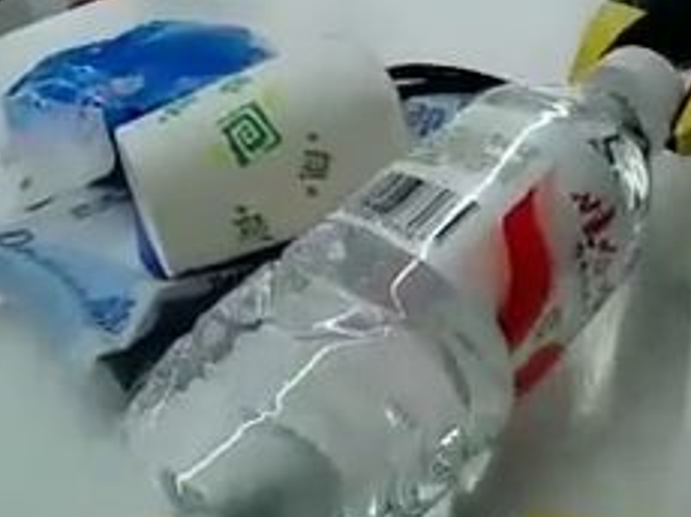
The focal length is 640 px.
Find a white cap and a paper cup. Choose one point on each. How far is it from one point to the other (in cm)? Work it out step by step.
White cap: at (635, 73), depth ~ 17.6 cm
Paper cup: at (247, 160), depth ~ 18.9 cm
Gap across the image ~ 11.9 cm
Depth gap = 18.9 - 17.6 = 1.3 cm
Total distance = sqrt(gap across the image**2 + depth gap**2) = sqrt(11.9**2 + 1.3**2) = 12.0 cm
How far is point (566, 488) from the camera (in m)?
0.145
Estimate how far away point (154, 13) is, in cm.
79.7
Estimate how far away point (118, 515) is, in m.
0.145
